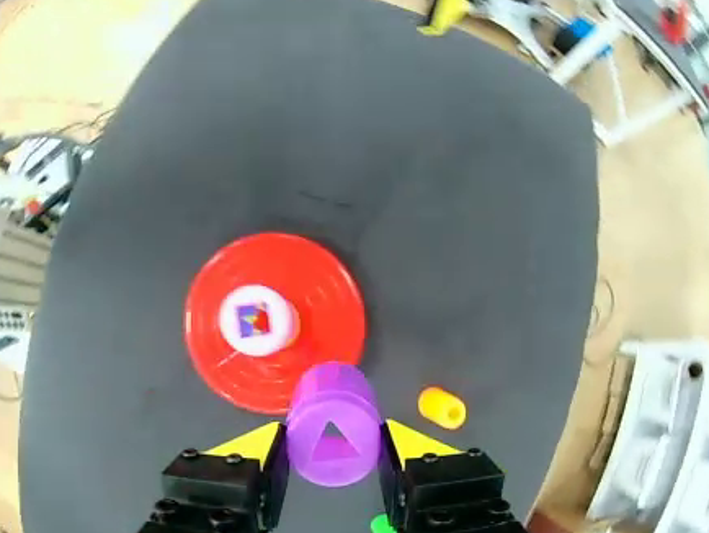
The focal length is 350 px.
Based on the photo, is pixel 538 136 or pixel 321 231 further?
pixel 538 136

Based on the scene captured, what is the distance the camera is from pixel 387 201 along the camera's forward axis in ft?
1.173

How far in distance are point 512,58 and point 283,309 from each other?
49.3 centimetres

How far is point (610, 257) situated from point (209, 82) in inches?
62.35

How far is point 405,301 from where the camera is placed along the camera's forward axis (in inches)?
13.52

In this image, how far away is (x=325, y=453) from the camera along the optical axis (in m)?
0.099

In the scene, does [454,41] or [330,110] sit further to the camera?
[454,41]

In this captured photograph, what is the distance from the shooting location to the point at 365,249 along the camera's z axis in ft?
1.136

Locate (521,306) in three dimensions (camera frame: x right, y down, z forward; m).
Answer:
(0.191, 0.042, 0.360)

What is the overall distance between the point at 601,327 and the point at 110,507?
162.8 centimetres

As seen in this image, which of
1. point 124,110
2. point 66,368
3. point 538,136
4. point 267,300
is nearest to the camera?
point 267,300

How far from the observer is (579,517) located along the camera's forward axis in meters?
0.944

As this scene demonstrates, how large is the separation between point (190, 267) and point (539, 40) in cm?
177.0

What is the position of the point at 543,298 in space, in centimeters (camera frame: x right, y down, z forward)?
(22.4, 3.3, 36.6)

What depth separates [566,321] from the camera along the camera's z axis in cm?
36.6

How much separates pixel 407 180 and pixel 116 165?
33.6cm

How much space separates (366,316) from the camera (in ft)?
1.100

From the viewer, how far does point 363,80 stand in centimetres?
37.8

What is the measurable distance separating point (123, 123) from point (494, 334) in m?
0.505

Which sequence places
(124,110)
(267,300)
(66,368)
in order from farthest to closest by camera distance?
(124,110), (66,368), (267,300)

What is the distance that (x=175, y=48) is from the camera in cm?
35.5

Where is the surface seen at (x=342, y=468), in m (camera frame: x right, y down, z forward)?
(-0.004, 0.065, 0.098)

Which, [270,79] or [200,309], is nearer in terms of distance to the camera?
[200,309]
